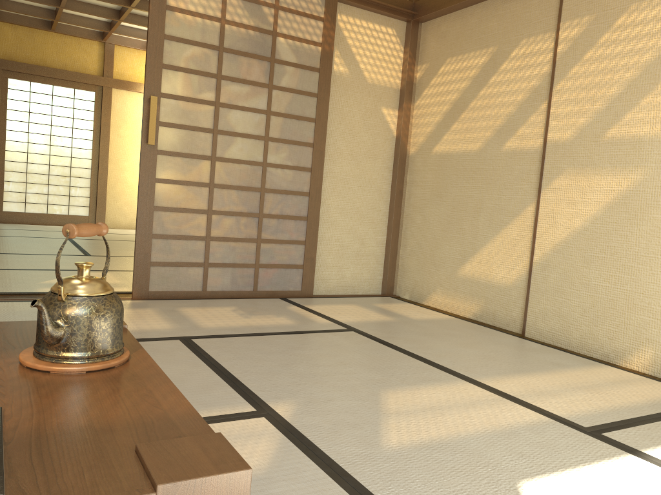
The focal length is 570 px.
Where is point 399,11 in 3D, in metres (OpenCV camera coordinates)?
(0.54, -1.85, 4.49)

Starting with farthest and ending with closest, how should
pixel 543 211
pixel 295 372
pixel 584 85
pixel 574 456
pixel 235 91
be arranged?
pixel 235 91, pixel 543 211, pixel 584 85, pixel 295 372, pixel 574 456

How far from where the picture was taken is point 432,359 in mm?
2806

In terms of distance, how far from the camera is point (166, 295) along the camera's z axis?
3.78 meters

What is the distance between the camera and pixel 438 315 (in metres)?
4.00

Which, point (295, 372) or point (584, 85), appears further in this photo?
point (584, 85)

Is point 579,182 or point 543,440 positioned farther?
point 579,182

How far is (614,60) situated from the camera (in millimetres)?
3133

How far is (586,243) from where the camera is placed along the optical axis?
324cm

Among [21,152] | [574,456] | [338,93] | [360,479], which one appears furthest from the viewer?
[21,152]

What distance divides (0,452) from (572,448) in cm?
167

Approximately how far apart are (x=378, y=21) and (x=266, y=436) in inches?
144

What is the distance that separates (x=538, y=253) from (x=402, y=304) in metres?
1.15

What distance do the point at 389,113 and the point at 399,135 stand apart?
0.64 ft

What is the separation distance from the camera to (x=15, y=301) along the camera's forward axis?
10.8ft

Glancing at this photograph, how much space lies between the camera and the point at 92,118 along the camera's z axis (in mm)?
8964

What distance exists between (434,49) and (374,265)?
5.82ft

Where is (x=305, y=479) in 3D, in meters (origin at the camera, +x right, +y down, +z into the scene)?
(-0.07, 0.61, 1.49)

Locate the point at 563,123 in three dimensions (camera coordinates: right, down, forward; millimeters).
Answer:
(1385, -737, 3397)

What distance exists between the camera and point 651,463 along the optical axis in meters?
1.78

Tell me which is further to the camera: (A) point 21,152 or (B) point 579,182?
(A) point 21,152

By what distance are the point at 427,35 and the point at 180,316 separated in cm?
293

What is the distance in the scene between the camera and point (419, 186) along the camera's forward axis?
15.0 feet
